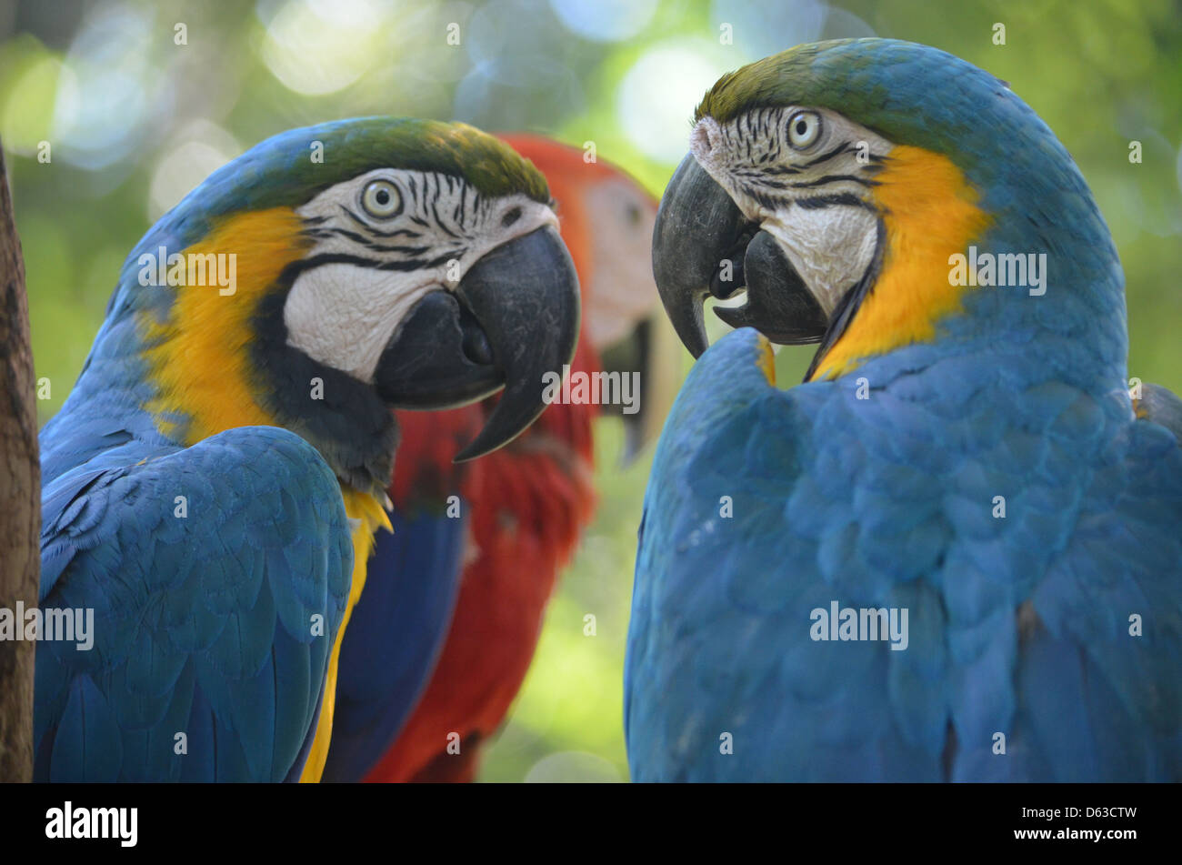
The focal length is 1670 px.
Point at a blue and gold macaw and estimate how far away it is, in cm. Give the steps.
Pixel: (275, 435)
Edge pixels: (77, 775), (450, 127)
Apparent size = sqrt((450 - 77)^2 + (775 - 127)^2) = 748 px
True size: about 23.0 cm
Distance = focal length * true size / apparent size = 1670 * 23.0 / 748 = 51.4 cm
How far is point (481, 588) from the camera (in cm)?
70.0
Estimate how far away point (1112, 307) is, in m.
0.47
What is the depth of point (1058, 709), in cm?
41.7
